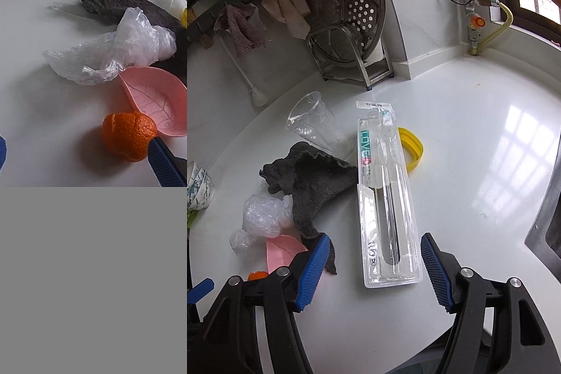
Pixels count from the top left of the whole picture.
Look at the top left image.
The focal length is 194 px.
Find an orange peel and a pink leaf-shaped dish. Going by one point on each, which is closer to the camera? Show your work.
Orange peel: at (128, 141), depth ≈ 13.6 cm
Pink leaf-shaped dish: at (160, 104), depth ≈ 18.9 cm
Comparison: 13.6 < 18.9
Closer to the camera: orange peel
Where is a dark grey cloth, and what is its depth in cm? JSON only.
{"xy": [152, 14], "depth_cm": 23.2}
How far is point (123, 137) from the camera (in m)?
0.14
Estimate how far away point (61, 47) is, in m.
0.21
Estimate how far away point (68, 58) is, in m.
0.18
